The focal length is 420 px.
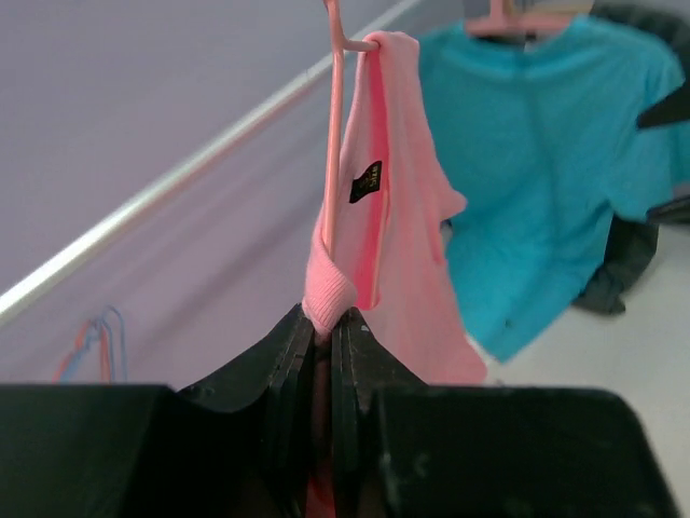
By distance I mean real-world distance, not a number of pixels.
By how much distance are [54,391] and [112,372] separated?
67.0 cm

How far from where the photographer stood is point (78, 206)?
0.517m

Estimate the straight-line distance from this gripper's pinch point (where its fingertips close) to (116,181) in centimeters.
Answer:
49.3

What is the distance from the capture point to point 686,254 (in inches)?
27.89

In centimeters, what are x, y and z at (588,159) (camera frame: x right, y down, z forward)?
(37.9, -16.3, 64.0)

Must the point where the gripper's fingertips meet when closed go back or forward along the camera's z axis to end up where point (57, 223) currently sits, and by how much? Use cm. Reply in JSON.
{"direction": "forward", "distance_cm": 36.0}

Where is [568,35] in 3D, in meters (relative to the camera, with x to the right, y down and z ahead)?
(0.303, -0.305, 0.552)

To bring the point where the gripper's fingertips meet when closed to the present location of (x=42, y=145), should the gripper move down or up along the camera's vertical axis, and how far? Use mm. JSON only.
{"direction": "up", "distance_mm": 156}

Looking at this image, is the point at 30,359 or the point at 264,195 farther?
the point at 264,195

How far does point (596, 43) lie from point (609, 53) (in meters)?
0.021

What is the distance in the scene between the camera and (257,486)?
6.4 centimetres

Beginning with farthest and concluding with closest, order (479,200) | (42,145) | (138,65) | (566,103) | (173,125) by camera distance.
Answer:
(479,200)
(566,103)
(173,125)
(138,65)
(42,145)

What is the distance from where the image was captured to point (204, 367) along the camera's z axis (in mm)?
717

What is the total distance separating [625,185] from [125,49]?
27.55 inches

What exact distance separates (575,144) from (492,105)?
0.140 meters

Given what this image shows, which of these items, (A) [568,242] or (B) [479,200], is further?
(B) [479,200]

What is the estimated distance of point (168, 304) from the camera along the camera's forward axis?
2.097 ft

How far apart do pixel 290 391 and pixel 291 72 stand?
2.125 feet

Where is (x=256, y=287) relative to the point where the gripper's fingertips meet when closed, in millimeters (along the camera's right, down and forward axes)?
(-142, 22, 584)

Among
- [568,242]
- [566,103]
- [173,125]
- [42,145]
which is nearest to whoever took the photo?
[42,145]

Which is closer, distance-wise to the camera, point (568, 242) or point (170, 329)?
point (170, 329)

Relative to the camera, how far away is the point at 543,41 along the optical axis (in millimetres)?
575

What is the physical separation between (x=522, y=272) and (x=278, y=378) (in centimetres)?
79.4

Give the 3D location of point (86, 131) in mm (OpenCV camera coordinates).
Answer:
(-305, -161, 501)

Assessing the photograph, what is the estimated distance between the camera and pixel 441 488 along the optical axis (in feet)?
0.095

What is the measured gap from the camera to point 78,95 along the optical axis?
0.486 meters

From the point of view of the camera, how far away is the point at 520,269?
2.617ft
